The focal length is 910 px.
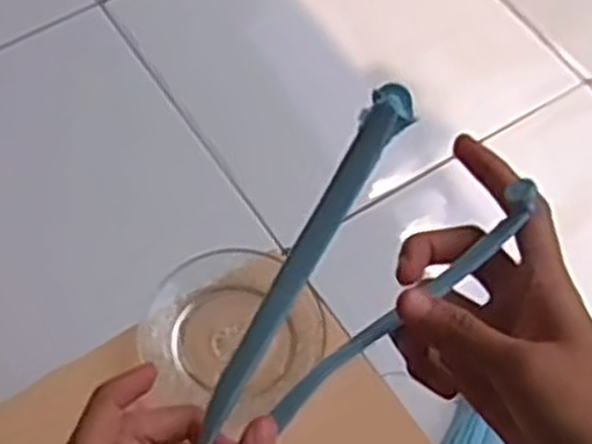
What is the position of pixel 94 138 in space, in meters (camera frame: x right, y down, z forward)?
(-0.216, -0.089, 0.979)

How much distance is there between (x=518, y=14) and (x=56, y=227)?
0.565 metres

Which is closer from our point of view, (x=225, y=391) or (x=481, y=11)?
(x=225, y=391)

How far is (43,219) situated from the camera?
3.146ft

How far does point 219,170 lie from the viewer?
3.139 ft

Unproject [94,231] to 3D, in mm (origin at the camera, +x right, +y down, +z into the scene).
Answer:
(-213, 10, 962)

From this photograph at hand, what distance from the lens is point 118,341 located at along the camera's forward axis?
561mm

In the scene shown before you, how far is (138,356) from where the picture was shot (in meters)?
0.560

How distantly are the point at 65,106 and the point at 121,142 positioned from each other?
0.071 metres

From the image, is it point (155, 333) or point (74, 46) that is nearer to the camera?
point (155, 333)

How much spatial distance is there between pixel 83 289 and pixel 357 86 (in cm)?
38.4

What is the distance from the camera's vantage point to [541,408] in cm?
31.5

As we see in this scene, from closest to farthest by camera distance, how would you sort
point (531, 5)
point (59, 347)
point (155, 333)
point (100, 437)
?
point (100, 437), point (155, 333), point (59, 347), point (531, 5)

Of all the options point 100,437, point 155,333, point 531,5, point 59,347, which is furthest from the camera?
point 531,5

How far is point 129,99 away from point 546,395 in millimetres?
744

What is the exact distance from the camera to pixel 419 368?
35.1 cm

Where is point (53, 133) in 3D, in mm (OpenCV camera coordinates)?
(-257, -93, 973)

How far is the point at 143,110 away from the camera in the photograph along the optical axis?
3.215 feet

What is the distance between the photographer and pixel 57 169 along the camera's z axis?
971 millimetres

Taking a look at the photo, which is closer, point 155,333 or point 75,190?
point 155,333

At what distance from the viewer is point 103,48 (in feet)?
3.258

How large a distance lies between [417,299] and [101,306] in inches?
25.72

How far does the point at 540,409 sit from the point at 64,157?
749 mm
